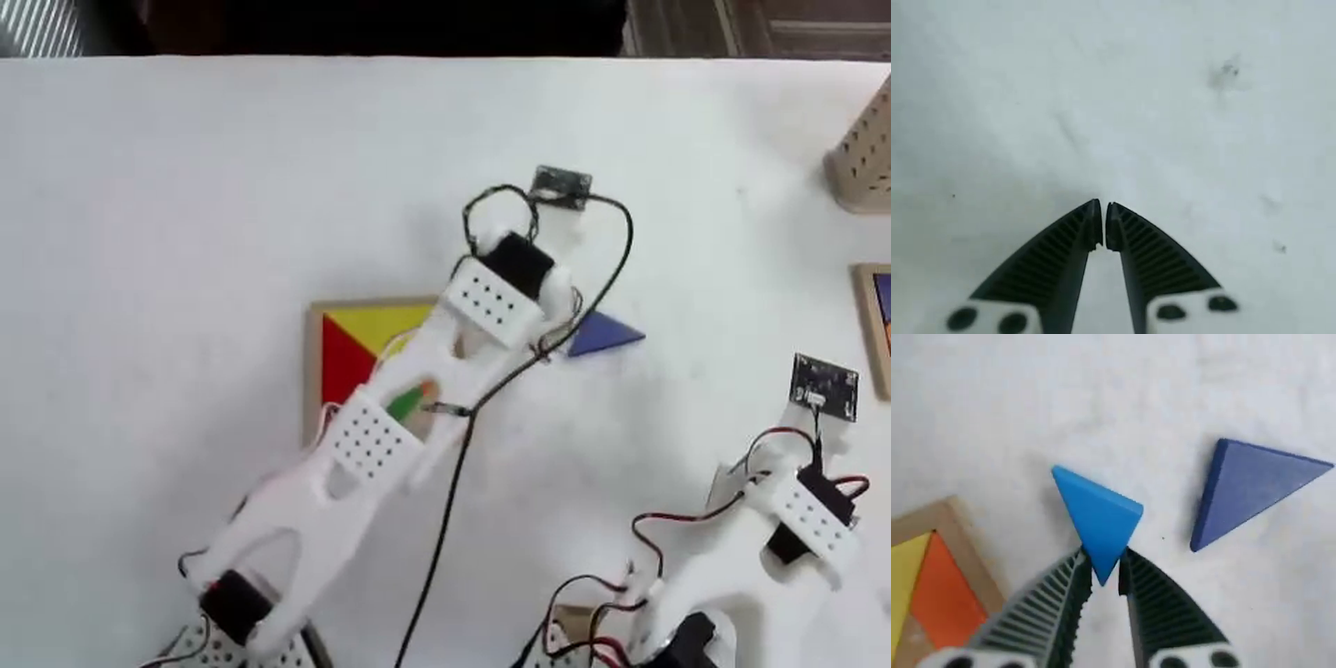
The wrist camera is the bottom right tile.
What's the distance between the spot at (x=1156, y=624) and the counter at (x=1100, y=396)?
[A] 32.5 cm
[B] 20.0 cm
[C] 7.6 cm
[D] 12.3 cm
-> C
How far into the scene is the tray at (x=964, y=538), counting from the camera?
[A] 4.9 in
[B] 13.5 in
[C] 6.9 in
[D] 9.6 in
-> A
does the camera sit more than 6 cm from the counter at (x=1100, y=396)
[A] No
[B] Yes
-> B
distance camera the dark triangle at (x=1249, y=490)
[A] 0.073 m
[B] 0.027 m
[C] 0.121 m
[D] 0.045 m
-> C
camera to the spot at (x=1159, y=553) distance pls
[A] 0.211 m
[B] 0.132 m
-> B
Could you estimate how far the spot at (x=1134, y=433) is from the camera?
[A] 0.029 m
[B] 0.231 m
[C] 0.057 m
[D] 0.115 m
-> D
